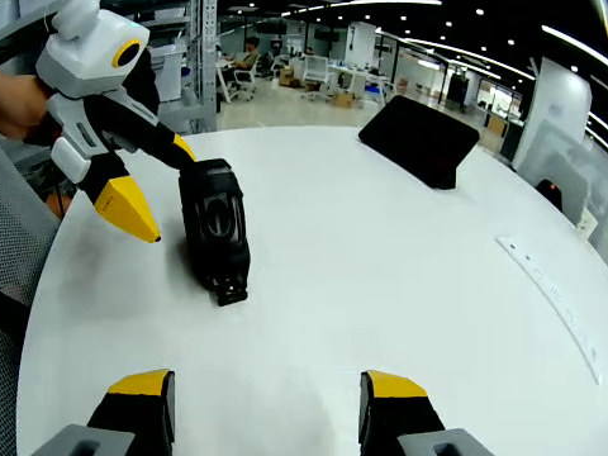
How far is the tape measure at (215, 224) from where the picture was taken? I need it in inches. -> 7.0in
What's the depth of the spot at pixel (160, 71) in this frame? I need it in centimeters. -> 77.2cm
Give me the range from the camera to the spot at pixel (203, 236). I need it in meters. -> 0.180m
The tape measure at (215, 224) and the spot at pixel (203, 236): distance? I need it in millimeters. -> 13mm
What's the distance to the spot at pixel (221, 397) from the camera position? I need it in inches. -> 5.3in
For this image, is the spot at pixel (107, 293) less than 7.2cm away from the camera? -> nope
